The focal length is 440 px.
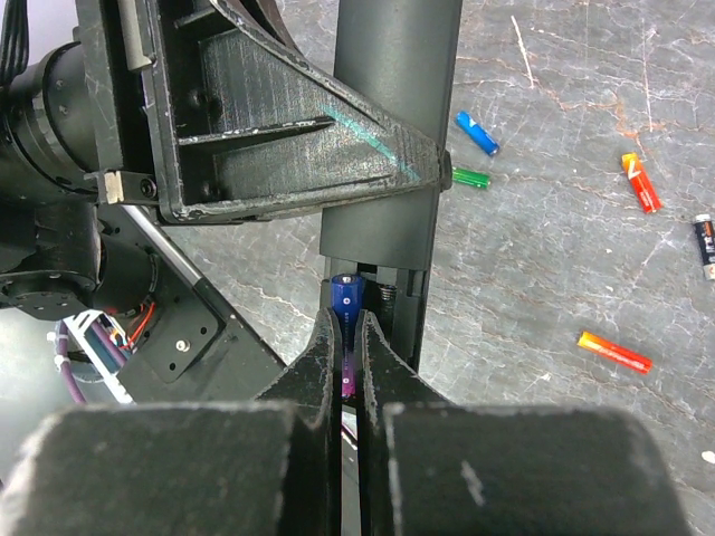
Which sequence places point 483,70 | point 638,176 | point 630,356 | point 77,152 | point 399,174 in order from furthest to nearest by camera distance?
point 483,70, point 638,176, point 630,356, point 77,152, point 399,174

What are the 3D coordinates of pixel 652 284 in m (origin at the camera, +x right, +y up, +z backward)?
(0.196, -0.010, -0.286)

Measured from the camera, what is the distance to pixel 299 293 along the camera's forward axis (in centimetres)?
35.4

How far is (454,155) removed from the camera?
1.123 feet

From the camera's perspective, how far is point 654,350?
278mm

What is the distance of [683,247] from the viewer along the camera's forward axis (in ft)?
0.935

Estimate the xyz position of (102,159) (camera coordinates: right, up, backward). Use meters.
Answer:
(-0.081, 0.035, -0.138)

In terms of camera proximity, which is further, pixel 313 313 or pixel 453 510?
pixel 313 313

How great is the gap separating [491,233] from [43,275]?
299 mm

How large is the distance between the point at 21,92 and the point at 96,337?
0.969 ft

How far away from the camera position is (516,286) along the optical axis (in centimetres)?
30.9

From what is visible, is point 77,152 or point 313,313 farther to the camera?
point 313,313

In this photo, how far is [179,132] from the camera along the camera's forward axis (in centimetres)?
13.6

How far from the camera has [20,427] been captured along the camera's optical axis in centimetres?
40.3

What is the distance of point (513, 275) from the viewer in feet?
1.021

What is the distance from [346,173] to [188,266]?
0.966ft

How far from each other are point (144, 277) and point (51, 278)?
0.095 m

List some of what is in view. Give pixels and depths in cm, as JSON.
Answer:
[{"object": "remote control", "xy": [397, 101], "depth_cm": 13.2}]
